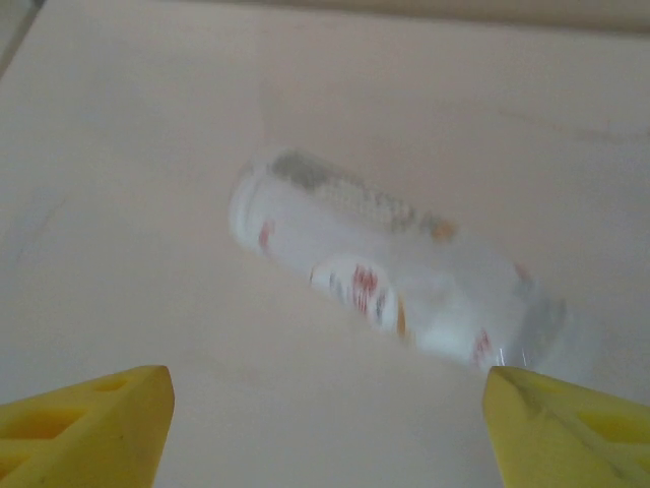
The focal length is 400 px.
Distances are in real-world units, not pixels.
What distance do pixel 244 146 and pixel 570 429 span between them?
29.6cm

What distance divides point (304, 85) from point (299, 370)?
21.5cm

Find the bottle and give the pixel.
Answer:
(386, 276)

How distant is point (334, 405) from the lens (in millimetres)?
243

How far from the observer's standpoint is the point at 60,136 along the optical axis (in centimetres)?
40.2

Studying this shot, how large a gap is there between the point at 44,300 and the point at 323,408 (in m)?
0.272

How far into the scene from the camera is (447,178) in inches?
10.14

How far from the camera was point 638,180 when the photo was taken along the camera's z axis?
221 mm

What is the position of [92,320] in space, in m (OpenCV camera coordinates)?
(-0.188, 0.063, 0.323)

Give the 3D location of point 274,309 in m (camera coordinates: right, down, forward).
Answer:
(-0.033, 0.045, 0.273)

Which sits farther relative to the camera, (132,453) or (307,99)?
(307,99)

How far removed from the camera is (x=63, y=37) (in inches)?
17.69

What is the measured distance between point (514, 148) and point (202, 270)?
23.1cm

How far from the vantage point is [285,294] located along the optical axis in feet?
0.896

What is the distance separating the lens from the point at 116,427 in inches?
2.82

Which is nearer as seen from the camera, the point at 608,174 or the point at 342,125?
the point at 608,174

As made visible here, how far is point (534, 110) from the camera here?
0.823ft

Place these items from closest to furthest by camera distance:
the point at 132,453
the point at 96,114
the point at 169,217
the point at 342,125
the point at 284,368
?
the point at 132,453, the point at 284,368, the point at 342,125, the point at 169,217, the point at 96,114
